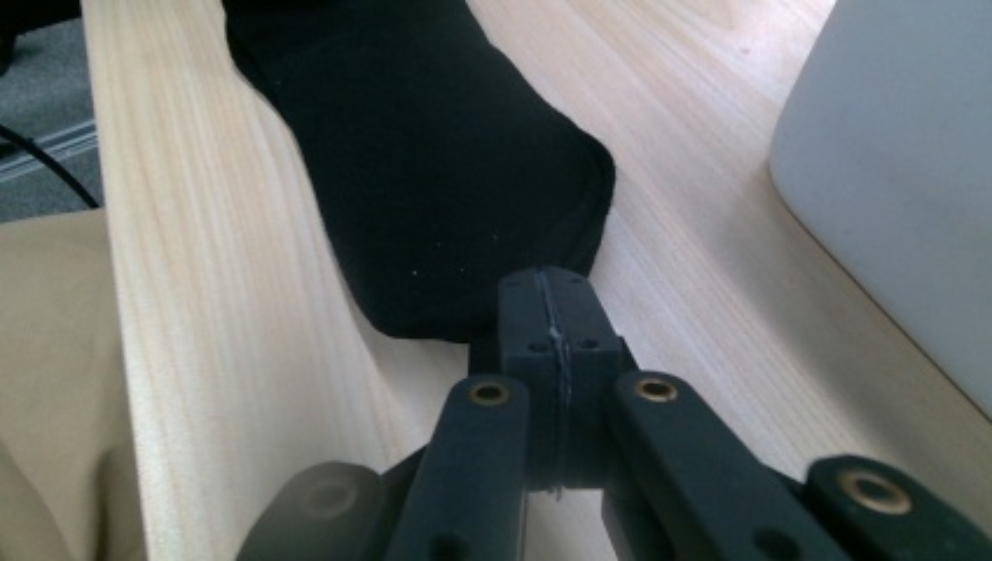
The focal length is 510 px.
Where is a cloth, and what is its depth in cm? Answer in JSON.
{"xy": [71, 510], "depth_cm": 20.2}
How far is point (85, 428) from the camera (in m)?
0.209
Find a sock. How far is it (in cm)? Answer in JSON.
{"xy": [464, 178], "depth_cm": 16.3}
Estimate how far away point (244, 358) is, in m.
0.142
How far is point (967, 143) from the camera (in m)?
0.098
